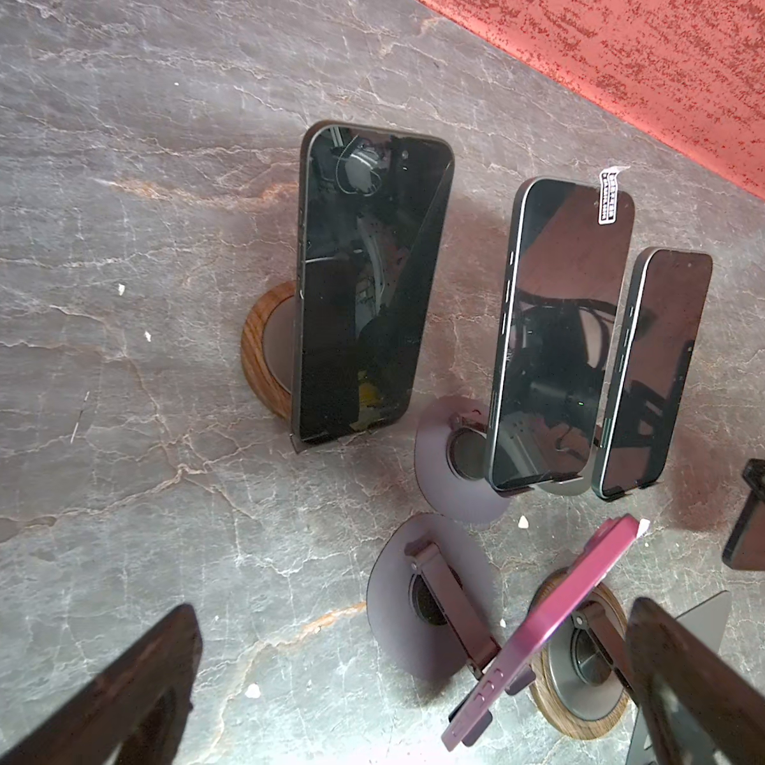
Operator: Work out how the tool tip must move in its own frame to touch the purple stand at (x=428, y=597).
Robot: 1.1 cm to the right, 14.1 cm down, 11.8 cm forward
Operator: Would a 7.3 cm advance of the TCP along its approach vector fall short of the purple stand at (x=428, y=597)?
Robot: yep
